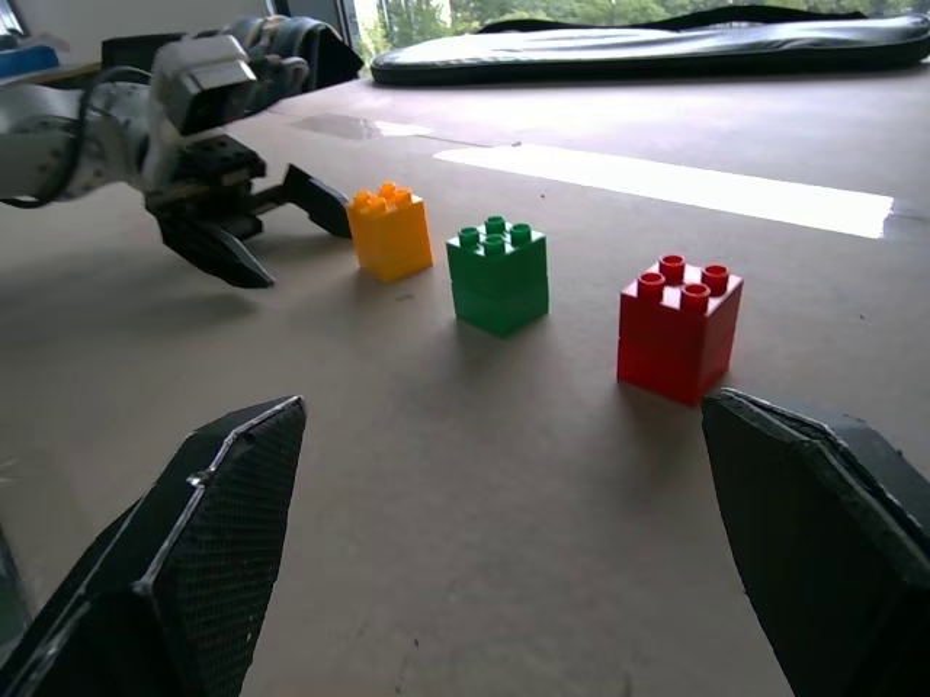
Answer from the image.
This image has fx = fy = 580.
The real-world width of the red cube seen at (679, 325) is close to 4.1 centimeters.
